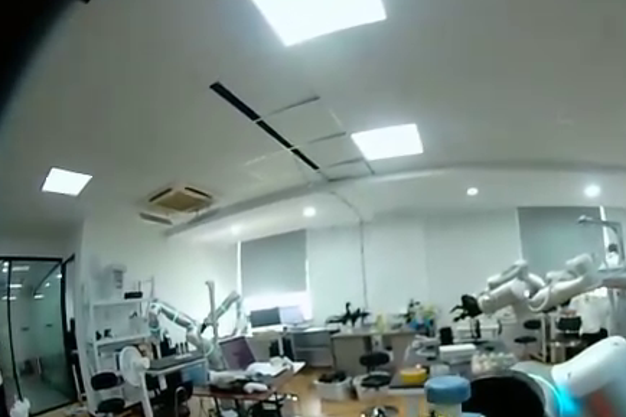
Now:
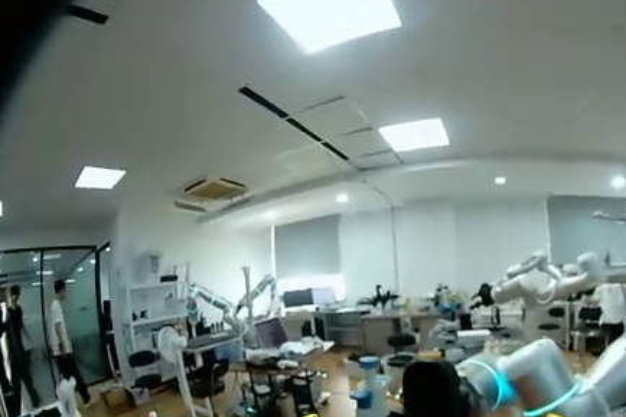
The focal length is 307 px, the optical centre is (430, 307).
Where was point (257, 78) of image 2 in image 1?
[230, 74]
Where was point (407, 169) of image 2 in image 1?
[378, 179]
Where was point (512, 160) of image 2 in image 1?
[487, 169]
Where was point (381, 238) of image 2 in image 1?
[349, 255]
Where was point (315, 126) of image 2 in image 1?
[286, 130]
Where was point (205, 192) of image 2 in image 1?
[171, 203]
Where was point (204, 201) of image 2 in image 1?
[169, 212]
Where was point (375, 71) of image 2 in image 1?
[353, 70]
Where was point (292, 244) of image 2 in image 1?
[257, 261]
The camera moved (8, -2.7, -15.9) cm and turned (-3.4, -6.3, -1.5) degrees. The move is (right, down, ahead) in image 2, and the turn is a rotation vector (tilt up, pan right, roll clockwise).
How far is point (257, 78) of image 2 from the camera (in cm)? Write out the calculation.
Match in image 1: (230, 74)
Lens distortion: too large to triangulate
Estimated depth ~ 133.3 cm
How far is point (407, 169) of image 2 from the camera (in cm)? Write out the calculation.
Match in image 1: (378, 179)
Lens distortion: too large to triangulate
Estimated depth ~ 342.4 cm
